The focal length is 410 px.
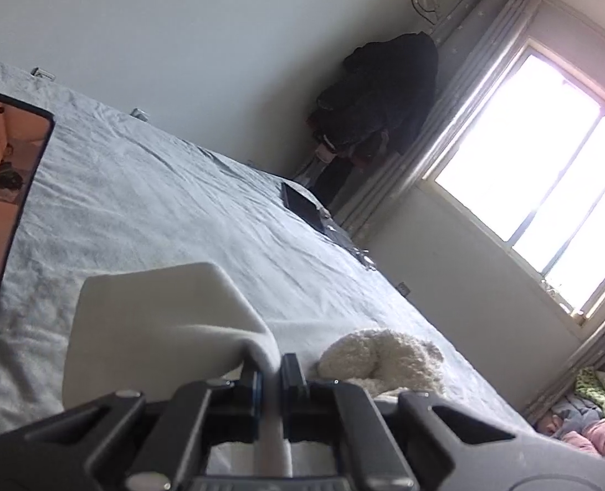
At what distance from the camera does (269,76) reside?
6.689ft

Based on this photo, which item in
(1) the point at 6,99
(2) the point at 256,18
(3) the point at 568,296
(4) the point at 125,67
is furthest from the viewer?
(3) the point at 568,296

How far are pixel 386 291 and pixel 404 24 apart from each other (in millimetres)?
1972

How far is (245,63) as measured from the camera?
1878 mm

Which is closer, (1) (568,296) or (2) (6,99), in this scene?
(2) (6,99)

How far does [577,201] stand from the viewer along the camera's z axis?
2259 millimetres

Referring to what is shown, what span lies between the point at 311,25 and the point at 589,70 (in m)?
1.874

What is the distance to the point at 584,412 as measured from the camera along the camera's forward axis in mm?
1485

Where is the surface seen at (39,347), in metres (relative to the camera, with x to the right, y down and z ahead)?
(-0.187, 0.072, 0.246)

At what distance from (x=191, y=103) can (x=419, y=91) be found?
4.471 feet

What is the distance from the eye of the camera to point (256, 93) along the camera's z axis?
81.48 inches

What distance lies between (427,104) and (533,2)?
3.848ft

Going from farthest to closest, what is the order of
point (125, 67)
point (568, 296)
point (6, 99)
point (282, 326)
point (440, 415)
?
point (568, 296), point (125, 67), point (282, 326), point (6, 99), point (440, 415)

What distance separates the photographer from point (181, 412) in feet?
0.269

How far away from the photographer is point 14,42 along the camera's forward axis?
1.058 meters

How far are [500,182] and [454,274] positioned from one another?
71.0cm

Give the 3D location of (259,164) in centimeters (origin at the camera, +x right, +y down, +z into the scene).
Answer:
(-25.6, -49.4, 247.1)

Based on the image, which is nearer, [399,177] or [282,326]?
[282,326]

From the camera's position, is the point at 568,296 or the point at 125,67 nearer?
the point at 125,67

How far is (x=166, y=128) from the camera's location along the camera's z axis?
1830 mm

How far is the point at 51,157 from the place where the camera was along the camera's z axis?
1.603 feet

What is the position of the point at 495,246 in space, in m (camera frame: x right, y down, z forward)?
(1.181, -0.007, 2.338)

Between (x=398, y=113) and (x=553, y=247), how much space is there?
130.5cm
